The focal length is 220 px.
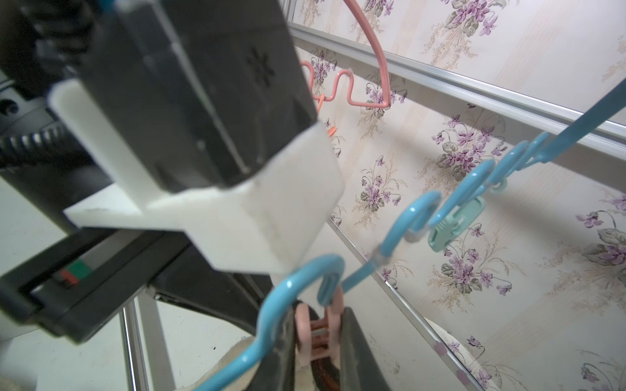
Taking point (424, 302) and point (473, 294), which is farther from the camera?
point (424, 302)

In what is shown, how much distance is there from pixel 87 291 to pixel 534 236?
519 millimetres

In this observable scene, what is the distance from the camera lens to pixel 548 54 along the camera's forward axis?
1.038ft

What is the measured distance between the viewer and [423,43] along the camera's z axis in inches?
17.21

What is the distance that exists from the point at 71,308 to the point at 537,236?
52.2 cm

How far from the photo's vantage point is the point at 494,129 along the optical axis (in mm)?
380

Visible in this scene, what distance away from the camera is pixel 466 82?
34.2 cm

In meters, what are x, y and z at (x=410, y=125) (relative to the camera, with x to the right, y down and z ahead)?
(0.206, -0.139, 0.475)

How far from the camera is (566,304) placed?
0.33 m

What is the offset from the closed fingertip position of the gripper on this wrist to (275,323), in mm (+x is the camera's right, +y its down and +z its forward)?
(-11, -18, -35)

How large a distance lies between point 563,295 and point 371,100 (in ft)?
1.57

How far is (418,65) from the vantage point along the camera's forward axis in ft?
1.29

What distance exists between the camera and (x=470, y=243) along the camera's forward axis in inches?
16.71

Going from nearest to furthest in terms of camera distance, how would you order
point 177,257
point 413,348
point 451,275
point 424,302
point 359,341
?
point 359,341 < point 177,257 < point 413,348 < point 451,275 < point 424,302

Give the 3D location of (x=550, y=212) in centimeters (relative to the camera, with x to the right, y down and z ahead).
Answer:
(36.5, 2.7, 34.0)

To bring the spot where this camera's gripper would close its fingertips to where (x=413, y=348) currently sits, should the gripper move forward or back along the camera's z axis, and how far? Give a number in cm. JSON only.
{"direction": "forward", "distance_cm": 30.2}

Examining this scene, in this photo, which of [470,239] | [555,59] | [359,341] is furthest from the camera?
[470,239]

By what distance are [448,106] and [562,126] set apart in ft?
0.56

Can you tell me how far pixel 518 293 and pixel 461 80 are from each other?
34.8 cm

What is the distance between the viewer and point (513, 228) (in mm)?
376

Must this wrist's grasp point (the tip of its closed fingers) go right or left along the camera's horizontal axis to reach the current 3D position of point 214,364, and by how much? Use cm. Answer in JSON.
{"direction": "left", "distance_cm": 13.2}

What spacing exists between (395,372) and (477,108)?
0.44 m

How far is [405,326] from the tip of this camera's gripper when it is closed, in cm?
42.0

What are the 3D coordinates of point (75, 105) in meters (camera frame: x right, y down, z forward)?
(-0.051, -0.018, 0.047)

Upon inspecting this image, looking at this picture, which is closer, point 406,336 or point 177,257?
point 177,257

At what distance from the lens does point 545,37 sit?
1.039ft

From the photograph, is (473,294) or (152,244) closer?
(152,244)
